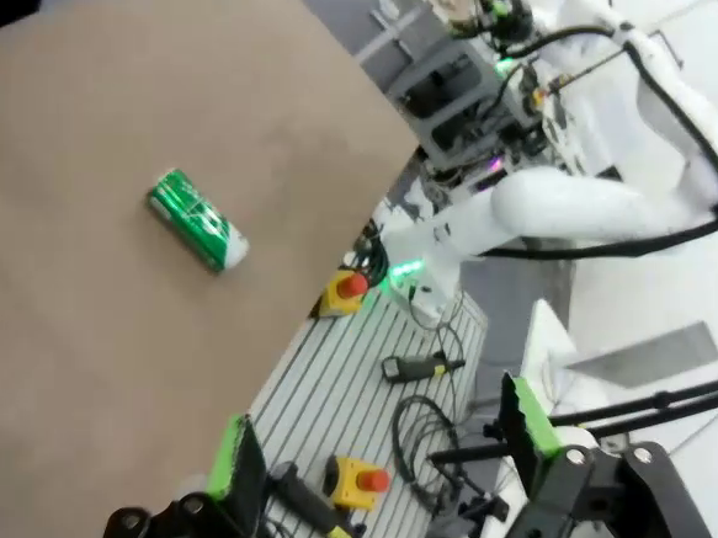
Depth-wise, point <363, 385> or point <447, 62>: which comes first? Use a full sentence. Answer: Between point <363, 385> and point <447, 62>, the lens is nearest to point <363, 385>.
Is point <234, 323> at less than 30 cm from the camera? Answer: No
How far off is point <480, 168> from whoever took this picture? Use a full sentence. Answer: Point <480, 168> has a depth from the camera of 277.7 cm.
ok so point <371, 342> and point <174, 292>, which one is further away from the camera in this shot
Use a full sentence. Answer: For point <371, 342> versus point <174, 292>, the deeper object is point <371, 342>.
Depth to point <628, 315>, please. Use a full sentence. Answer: Looking through the camera, point <628, 315> is about 307.6 cm away.
